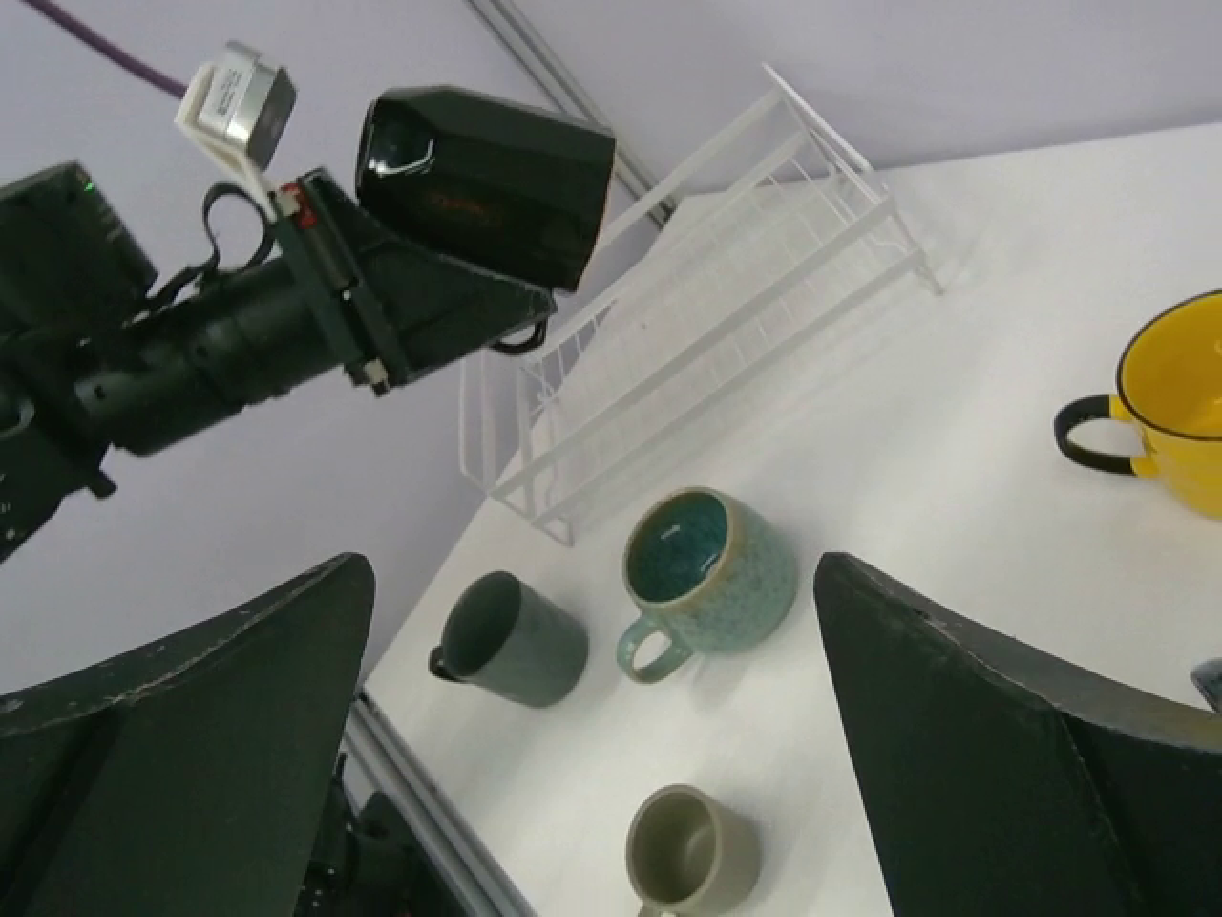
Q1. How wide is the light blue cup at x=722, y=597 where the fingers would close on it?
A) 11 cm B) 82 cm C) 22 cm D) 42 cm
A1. A

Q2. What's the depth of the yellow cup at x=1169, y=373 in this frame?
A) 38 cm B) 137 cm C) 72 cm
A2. A

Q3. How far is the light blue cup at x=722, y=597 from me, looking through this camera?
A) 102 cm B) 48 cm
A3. B

